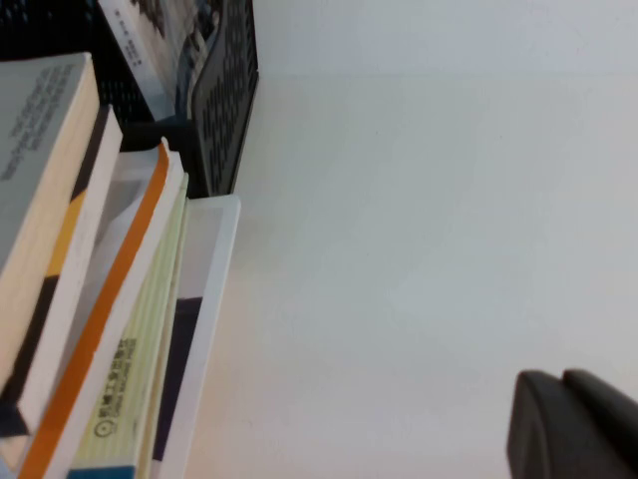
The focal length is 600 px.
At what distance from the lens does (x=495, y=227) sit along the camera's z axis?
1.288ft

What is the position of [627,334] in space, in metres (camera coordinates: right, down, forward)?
(0.165, 0.044, 0.325)

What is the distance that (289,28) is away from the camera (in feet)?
1.761

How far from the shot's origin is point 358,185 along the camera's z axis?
42.9 centimetres

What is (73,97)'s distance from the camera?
24.8 centimetres

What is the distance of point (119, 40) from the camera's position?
34.8 centimetres

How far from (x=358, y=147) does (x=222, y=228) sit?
0.595 feet

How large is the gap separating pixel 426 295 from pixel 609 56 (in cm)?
34.6

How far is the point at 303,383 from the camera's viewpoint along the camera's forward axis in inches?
11.90

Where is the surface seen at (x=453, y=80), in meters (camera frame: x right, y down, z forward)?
(0.123, -0.156, 0.549)

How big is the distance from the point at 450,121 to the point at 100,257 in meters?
0.332

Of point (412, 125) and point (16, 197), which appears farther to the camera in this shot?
point (412, 125)

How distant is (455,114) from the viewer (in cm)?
50.2

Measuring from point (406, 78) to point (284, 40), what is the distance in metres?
0.115

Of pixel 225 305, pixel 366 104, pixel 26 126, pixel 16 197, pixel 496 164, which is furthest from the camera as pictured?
pixel 366 104

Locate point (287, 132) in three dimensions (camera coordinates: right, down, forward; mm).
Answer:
(-24, -97, 485)

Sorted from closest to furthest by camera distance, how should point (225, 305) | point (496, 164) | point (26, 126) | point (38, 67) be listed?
point (26, 126) < point (38, 67) < point (225, 305) < point (496, 164)

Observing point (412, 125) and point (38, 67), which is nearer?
point (38, 67)

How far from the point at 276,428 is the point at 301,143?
0.252 meters

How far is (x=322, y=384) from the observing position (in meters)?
0.302

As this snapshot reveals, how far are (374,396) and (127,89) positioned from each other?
0.295 m

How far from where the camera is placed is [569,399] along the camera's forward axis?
0.330ft
